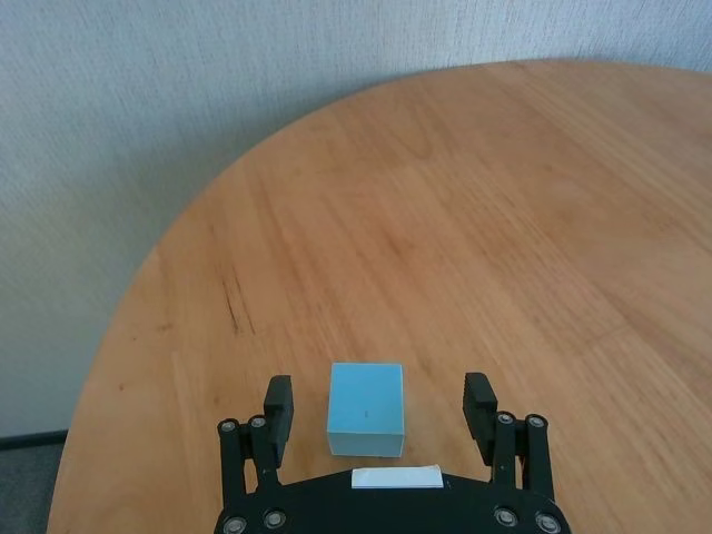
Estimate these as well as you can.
Q1. What's the range from the camera to the light blue block at (x=367, y=409) in centimetres?
A1. Around 17.2 cm.

Q2. Give the 3D distance separating the spot at (x=564, y=65) and the light blue block at (x=367, y=409). Answer in centimetres.
A2. It's about 37.8 cm.

Q3. Could you estimate how far the spot at (x=478, y=268) is from the camera in centimetres?
A3. Roughly 25.3 cm.

Q4. depth from camera for the spot at (x=624, y=152)
Answer in centimetres.
A4. Close to 31.2 cm.

Q5. Distance of the spot at (x=244, y=213) from camera < 56 cm? (yes/no)
A5. yes

Q6. Give the depth of the spot at (x=564, y=65) relative to the camera. Answer in centimetres.
A6. The depth is 39.3 cm.

